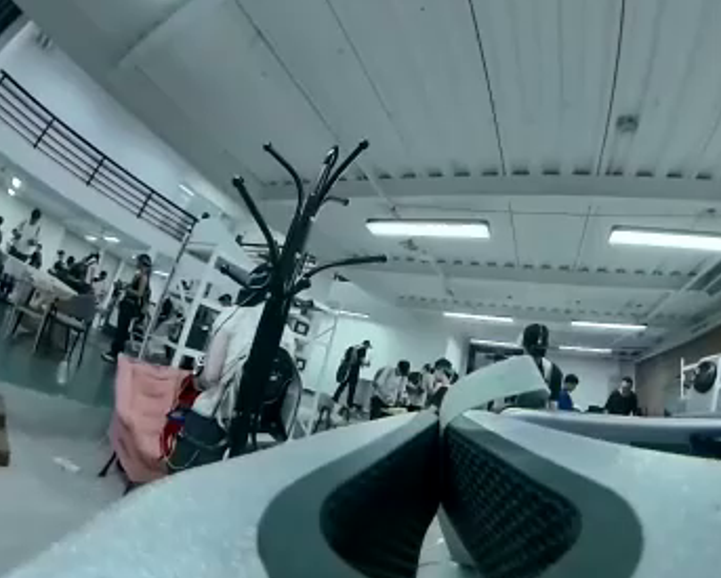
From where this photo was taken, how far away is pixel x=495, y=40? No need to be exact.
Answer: 49 in.
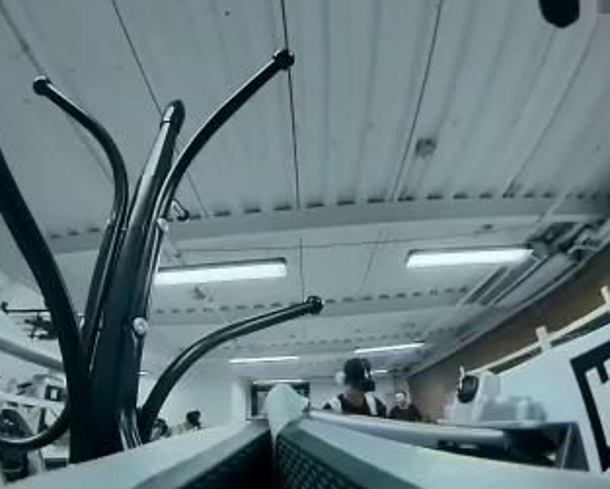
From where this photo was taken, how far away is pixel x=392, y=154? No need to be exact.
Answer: 76 in.
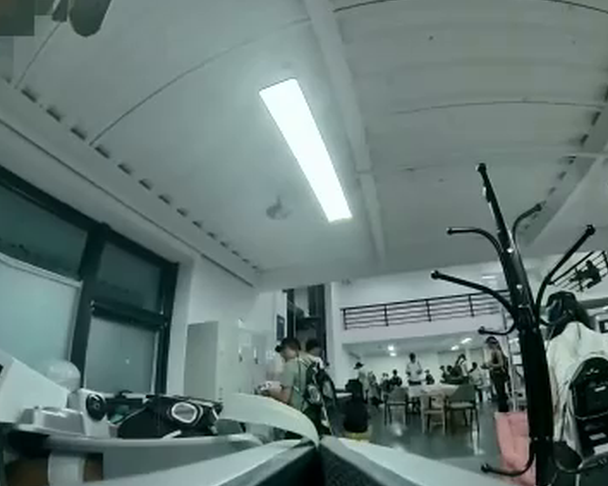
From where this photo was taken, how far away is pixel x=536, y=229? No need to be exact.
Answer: 96 in.
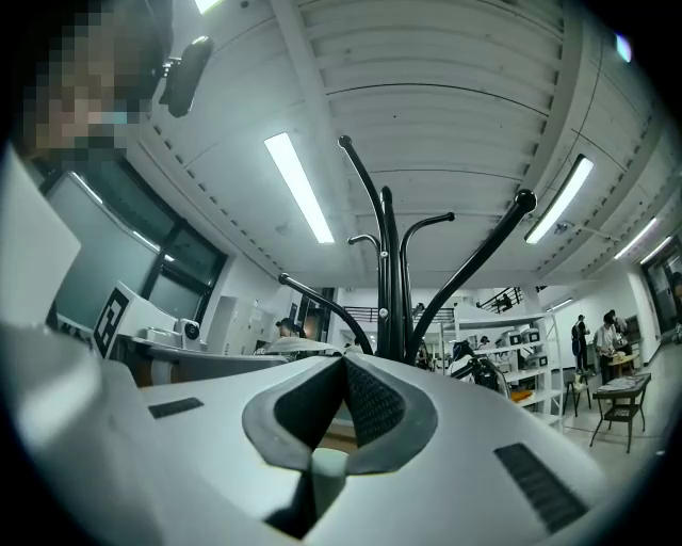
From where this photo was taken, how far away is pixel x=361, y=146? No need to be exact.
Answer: 45 in.
